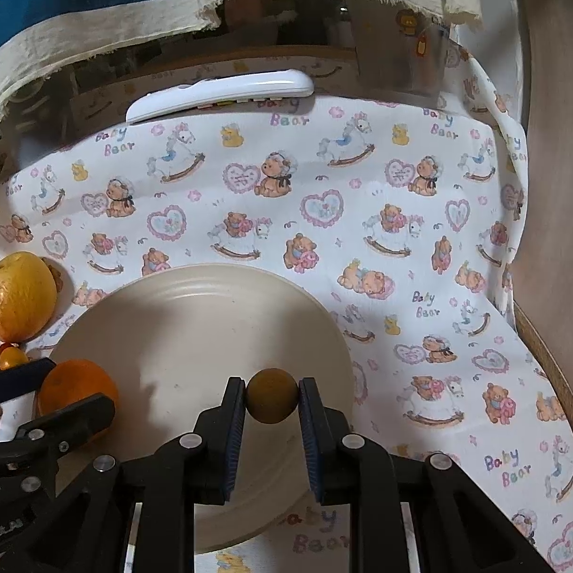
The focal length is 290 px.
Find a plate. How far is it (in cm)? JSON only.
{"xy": [176, 332], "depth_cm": 19.7}
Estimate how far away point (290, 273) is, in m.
0.253
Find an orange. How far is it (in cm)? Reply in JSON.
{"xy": [71, 381], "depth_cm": 12.5}
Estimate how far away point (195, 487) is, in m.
0.066
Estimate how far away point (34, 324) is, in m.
0.200
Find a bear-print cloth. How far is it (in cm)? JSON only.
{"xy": [401, 234], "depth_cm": 22.5}
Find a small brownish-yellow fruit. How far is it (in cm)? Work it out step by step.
Pixel: (273, 389)
Edges: (272, 368), (272, 423)
Size in the image = 423 - 368 = 55 px
Actual size ≈ 2.3 cm
Distance from the camera = focal length * actual size / size in the image = 290 * 2.3 / 55 = 12.1 cm
